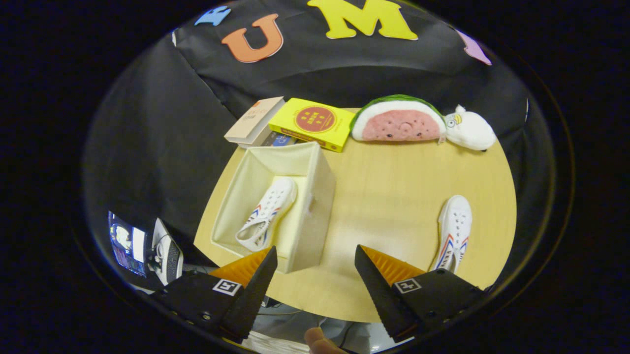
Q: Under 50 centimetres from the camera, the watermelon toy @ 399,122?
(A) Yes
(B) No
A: A
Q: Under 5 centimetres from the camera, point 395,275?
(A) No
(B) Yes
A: A
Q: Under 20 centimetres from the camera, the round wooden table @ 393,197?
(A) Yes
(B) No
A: B
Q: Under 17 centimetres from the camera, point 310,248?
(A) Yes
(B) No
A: B
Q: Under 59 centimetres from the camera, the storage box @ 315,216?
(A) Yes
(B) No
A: A
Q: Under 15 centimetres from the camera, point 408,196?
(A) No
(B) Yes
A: A
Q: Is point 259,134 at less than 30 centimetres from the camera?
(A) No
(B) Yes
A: A
